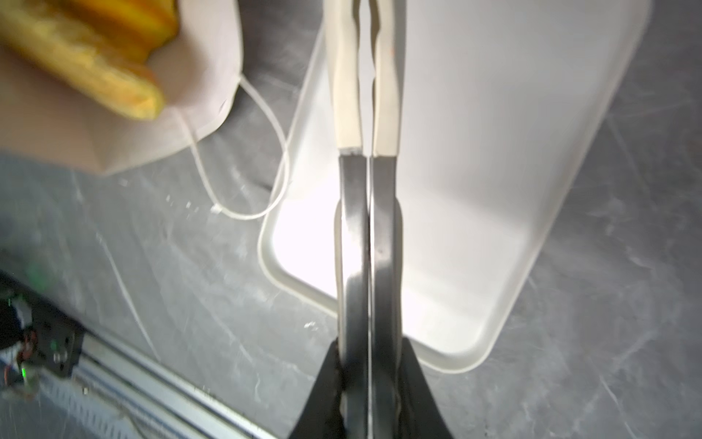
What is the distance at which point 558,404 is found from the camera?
202mm

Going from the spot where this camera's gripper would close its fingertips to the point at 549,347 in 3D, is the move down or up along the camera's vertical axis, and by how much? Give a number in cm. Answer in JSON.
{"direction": "down", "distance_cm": 5.3}

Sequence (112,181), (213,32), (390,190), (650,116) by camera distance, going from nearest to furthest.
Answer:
(390,190), (650,116), (213,32), (112,181)

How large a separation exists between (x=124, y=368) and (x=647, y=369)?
20.72 inches

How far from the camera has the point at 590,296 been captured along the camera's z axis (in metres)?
0.192

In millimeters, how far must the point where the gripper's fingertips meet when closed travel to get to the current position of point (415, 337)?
145

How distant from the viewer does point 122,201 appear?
0.933 feet

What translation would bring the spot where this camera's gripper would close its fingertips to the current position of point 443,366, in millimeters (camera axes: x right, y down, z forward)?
(66, 73, 116)

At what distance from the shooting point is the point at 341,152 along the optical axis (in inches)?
2.71

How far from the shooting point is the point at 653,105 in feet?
0.575

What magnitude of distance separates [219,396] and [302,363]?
0.113 m

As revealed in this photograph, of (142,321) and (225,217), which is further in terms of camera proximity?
(142,321)

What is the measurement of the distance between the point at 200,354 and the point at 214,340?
2.5cm

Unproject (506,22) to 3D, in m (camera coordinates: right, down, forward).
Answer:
(0.106, -0.136, 0.188)

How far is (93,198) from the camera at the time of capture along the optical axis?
0.961ft

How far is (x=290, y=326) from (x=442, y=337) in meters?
0.147

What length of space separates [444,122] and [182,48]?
0.263m

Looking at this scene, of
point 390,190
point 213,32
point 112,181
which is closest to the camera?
point 390,190

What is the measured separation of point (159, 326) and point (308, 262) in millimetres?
207

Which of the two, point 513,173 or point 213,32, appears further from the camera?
point 213,32

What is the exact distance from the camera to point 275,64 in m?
0.233

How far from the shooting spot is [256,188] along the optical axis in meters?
0.247

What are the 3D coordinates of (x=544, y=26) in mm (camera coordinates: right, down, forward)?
(132, -129, 183)

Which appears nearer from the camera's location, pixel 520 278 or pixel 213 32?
pixel 520 278

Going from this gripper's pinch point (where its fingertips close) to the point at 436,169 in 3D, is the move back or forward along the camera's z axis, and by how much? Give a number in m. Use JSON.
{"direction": "forward", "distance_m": 0.112}

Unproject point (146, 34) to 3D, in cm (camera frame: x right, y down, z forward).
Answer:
(-20.4, -15.3, 22.6)

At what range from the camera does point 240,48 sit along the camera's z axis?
0.740 ft
